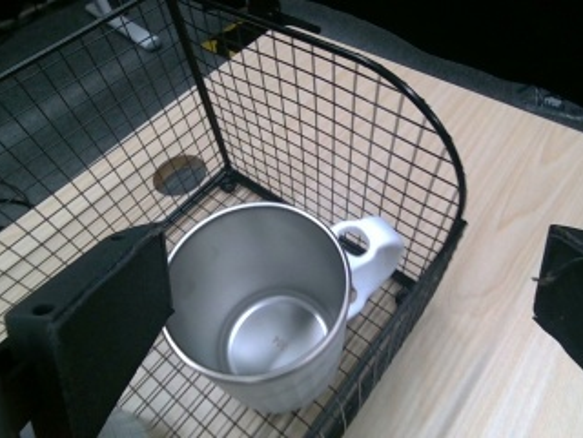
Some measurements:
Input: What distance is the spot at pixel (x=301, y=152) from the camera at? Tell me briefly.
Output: Maybe 373 mm.
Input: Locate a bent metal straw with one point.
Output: I don't see any bent metal straw in this image.
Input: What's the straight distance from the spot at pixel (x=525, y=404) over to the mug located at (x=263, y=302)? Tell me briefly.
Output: Best guess: 179 mm.
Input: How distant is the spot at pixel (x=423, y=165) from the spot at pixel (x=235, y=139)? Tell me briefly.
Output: ~180 mm
